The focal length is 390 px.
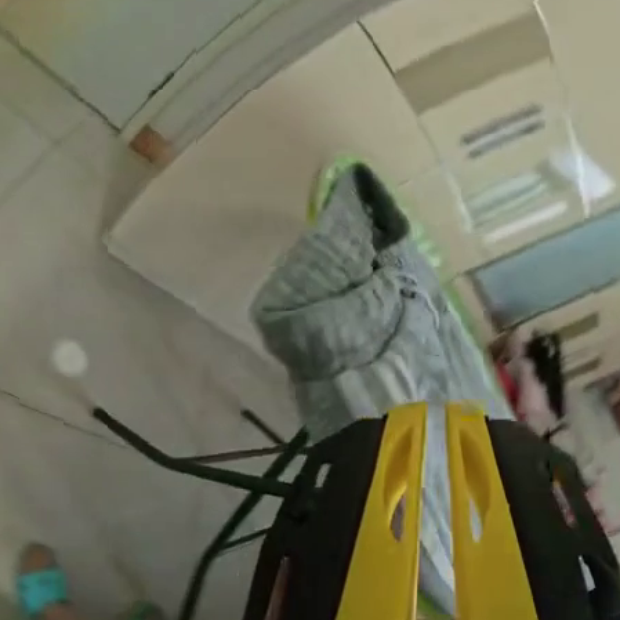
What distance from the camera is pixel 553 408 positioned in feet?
5.571

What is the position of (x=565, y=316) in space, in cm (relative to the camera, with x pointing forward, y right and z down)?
(176.9, 133.1, -2.4)

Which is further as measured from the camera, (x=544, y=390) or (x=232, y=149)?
(x=544, y=390)

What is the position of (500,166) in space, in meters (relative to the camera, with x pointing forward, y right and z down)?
(1.180, 0.596, -0.514)

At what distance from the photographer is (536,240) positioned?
1415 millimetres

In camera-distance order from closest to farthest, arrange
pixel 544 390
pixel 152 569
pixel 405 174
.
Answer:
pixel 152 569, pixel 405 174, pixel 544 390

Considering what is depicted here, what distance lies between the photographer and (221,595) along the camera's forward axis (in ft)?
3.245

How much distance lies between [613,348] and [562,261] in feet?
3.522

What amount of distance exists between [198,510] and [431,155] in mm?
1308

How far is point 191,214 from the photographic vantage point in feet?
4.069

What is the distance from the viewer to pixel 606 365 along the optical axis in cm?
213.7

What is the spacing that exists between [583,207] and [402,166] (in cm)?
77.0

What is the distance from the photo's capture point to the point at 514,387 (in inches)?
66.61

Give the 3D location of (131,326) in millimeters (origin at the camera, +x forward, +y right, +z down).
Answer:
(1252, -587, 28)

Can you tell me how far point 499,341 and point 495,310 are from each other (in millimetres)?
257

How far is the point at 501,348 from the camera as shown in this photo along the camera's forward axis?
188.6 centimetres

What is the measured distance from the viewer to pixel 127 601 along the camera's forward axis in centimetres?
75.1

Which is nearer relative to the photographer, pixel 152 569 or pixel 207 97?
pixel 152 569

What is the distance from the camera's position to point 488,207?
51.39 inches

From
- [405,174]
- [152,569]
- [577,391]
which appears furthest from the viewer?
[577,391]

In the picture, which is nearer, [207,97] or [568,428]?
[207,97]

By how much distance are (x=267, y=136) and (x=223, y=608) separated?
1.378 meters

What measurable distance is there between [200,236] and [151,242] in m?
0.170
